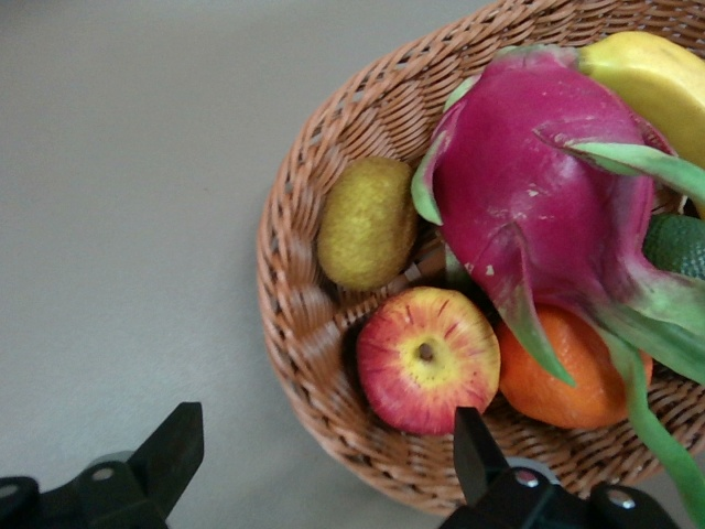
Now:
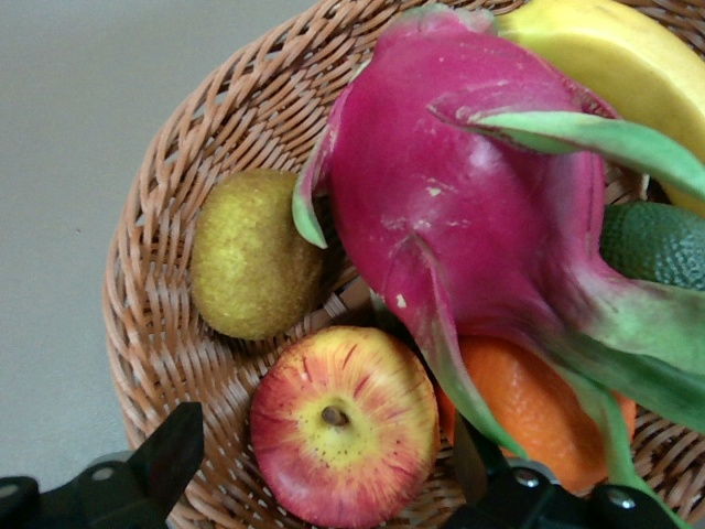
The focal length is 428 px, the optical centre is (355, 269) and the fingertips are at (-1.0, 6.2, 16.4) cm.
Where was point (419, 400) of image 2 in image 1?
[492, 345]
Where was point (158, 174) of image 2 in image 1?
[304, 153]
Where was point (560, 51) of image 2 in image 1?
[625, 83]
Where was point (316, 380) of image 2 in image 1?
[416, 323]
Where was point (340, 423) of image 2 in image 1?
[427, 358]
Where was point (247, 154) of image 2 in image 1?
[365, 143]
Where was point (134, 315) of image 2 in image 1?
[282, 260]
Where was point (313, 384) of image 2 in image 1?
[414, 325]
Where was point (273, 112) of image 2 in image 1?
[390, 112]
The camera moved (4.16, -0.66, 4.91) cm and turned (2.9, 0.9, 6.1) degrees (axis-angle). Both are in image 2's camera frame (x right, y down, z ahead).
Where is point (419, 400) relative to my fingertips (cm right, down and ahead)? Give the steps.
Same point in image 1: (492, 345)
Lens distortion: small
With the camera's turn undone = (492, 345) rotated by (-2.9, -0.9, -6.1) degrees = (494, 352)
Disparity in x = 494 − 419 = 75 px
Pixels from centre = 494 − 355 = 139 px
Depth = (focal length × move right − pixels from centre × move ahead) ÷ disparity = (428 × 4.16 − 139 × 4.91) ÷ 75 = (1780.48 − 682.49) ÷ 75 = 1097.99 ÷ 75 = 14.6 cm
Right of the camera = (x − centre x) × depth ÷ focal length = (419 − 355) × 14.6 ÷ 428 = 2.2 cm
Down from the camera = (y − centre y) × depth ÷ focal length = (400 − 269) × 14.6 ÷ 428 = 4.5 cm
Offset = (right, down, depth) − fingertips = (2.2, 4.5, 14.6) − (-1.0, 6.2, 16.4) = (3.2, -1.7, -1.8) cm
Between the fingers? maybe
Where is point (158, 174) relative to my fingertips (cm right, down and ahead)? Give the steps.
Same point in image 1: (304, 153)
Lens distortion: small
With the camera's turn undone = (304, 153) rotated by (-2.9, -0.9, -6.1) degrees = (287, 182)
Disparity in x = 287 − 158 = 129 px
Pixels from centre = 287 − 355 = -68 px
Depth = (focal length × move right − pixels from centre × move ahead) ÷ disparity = (428 × 4.16 − (-68) × 4.91) ÷ 129 = (1780.48 − (-333.88)) ÷ 129 = 2114.36 ÷ 129 = 16.4 cm
Right of the camera = (x − centre x) × depth ÷ focal length = (158 − 355) × 16.4 ÷ 428 = -7.5 cm
Down from the camera = (y − centre y) × depth ÷ focal length = (174 − 269) × 16.4 ÷ 428 = -3.6 cm
Offset = (right, down, depth) − fingertips = (-7.5, -3.6, 16.4) − (-1.0, 6.2, 16.4) = (-6.5, -9.8, 0.0) cm
Between the fingers? no
